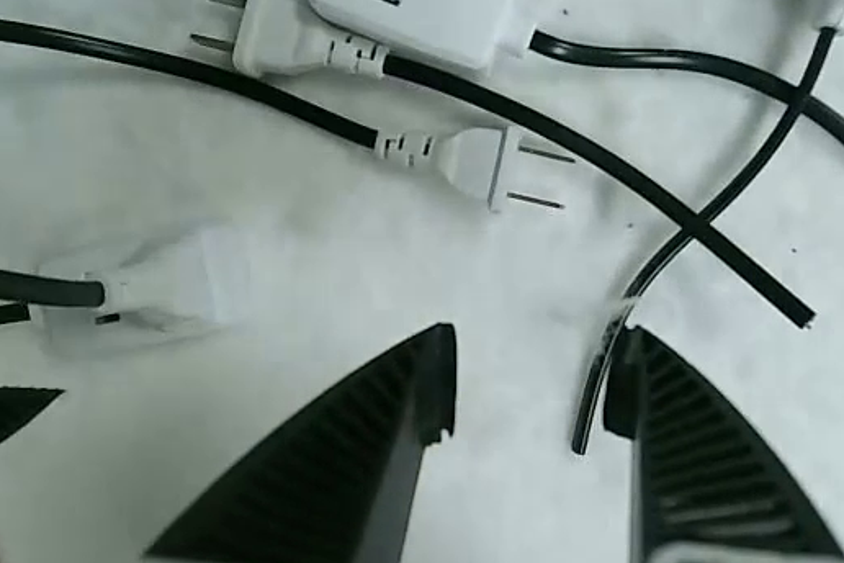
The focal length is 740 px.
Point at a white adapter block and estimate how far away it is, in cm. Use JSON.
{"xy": [175, 285], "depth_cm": 20.9}
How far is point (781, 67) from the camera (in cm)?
20.0
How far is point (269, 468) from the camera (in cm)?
9.7
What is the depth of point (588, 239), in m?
0.204
